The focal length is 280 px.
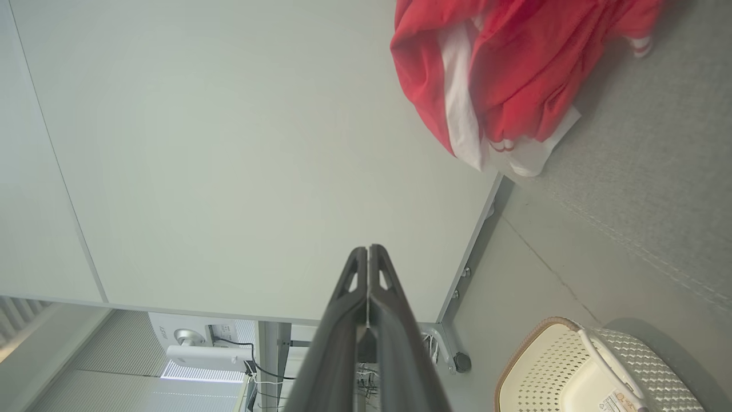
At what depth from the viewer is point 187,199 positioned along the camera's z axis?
74.0cm

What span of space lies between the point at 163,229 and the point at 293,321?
19.36 inches

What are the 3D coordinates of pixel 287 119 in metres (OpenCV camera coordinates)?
(-0.182, -0.213, 0.680)

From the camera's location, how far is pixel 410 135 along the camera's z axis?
2.384 feet

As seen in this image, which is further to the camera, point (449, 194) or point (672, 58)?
point (449, 194)

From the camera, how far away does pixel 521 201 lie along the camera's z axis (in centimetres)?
74.3

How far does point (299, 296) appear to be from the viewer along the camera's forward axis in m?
0.925

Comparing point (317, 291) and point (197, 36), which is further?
point (317, 291)

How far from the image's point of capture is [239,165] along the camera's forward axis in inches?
28.25

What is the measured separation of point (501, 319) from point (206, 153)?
2.924 feet

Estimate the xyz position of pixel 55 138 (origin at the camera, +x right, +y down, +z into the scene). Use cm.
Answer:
(-72.4, -16.4, 63.6)

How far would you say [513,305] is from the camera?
73.4 cm

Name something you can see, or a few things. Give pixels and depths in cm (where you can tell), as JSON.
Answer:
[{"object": "small white cuff", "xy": [640, 45]}, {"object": "pale panel", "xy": [229, 143], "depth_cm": 69.0}]

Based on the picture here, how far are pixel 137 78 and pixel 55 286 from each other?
711 millimetres

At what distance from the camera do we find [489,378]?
2.617ft

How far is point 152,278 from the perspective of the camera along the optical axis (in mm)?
840

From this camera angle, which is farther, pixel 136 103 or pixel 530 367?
pixel 136 103

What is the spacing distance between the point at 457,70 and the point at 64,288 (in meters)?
1.202
